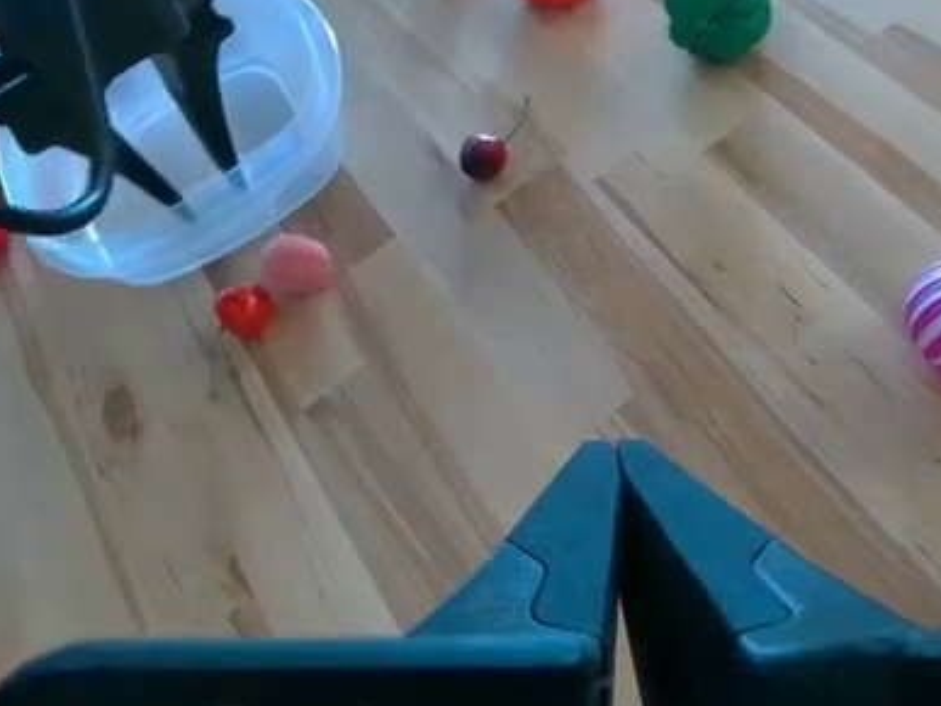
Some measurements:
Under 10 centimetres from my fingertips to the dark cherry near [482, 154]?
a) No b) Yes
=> a
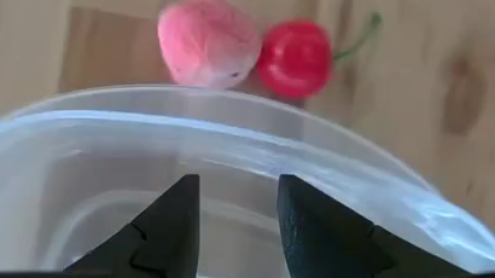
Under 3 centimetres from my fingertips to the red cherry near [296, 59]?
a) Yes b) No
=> b
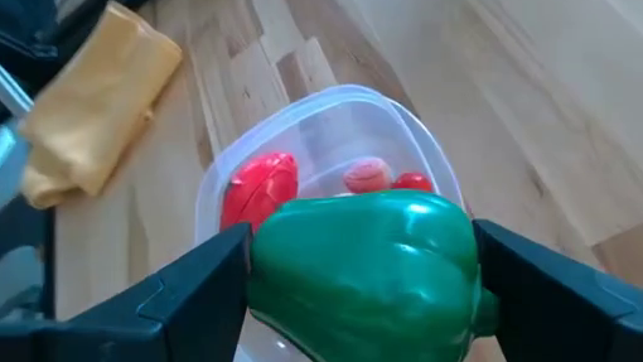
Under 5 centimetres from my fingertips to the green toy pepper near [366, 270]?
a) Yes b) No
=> a
